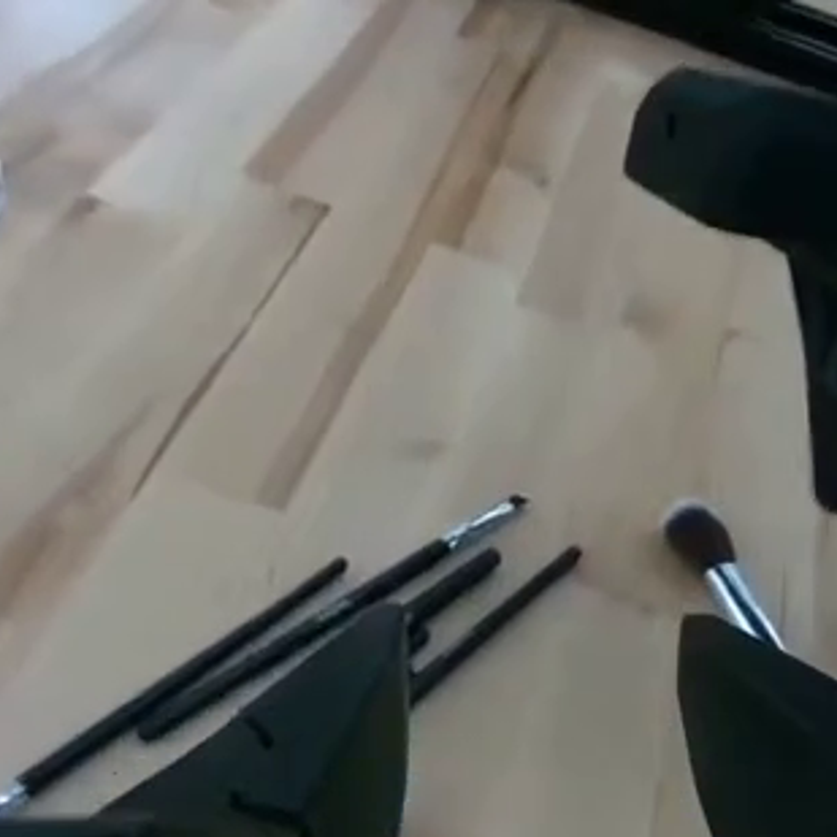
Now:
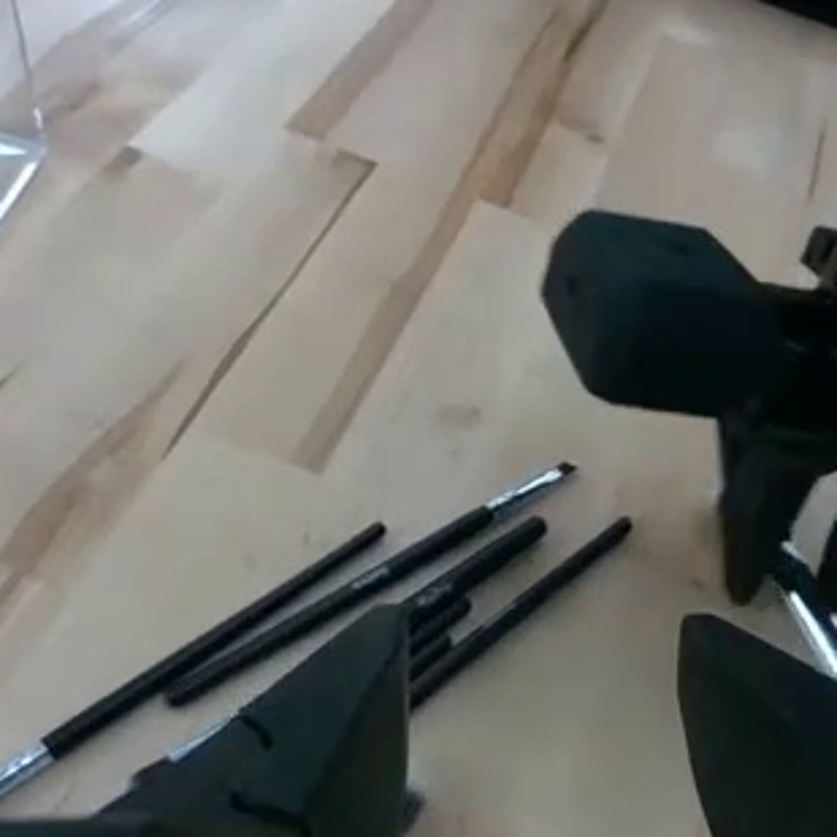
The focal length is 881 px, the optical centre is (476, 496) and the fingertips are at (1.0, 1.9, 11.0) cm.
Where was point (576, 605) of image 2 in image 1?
[530, 633]
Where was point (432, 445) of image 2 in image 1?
[392, 479]
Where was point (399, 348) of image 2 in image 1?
[357, 387]
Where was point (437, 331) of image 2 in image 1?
[394, 370]
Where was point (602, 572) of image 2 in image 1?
[554, 601]
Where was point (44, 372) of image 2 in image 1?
[12, 417]
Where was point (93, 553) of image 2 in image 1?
[65, 593]
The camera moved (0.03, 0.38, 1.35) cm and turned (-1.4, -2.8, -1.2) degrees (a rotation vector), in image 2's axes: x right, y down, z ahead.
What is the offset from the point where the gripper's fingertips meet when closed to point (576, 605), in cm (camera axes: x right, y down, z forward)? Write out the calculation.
In image 1: (530, 633)
Lens distortion: small
Corrected for the turn = (530, 633) rotated by (1.4, 2.8, 1.2) degrees = (570, 613)
Disparity in y = 613 − 605 = 8 px, too small to triangulate
Estimated depth ≈ 25.7 cm
Right of the camera = (x − centre x) × depth / focal length = (576 − 476) × 25.7 / 881 = 2.9 cm
Down from the camera = (y − centre y) × depth / focal length = (605 − 496) × 25.7 / 881 = 3.2 cm
From the fingertips = (right, down, depth) − fingertips = (2.9, 3.2, 25.7) − (1.0, 1.9, 11.0) = (1.9, 1.3, 14.7) cm
Between the fingers? no
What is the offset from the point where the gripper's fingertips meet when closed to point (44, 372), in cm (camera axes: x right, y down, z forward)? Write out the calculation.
In image 1: (12, 417)
Lens distortion: small
Corrected for the turn = (12, 417) rotated by (1.4, 2.8, 1.2) degrees = (66, 388)
Disparity in x = 66 − 44 = 22 px
Pixels from centre = 66 − 476 = -410 px
Depth = (focal length × move right − pixels from centre × move ahead) / disparity = (881 × 0.03 − (-410) × 1.35) / 22 = (26.43 − (-553.5)) / 22 = 579.93 / 22 = 26.4 cm
Right of the camera ≈ -13.1 cm
Down from the camera ≈ -3.7 cm
From the fingertips = (right, down, depth) − fingertips = (-13.1, -3.7, 26.4) − (1.0, 1.9, 11.0) = (-14.1, -5.6, 15.4) cm
Between the fingers? no
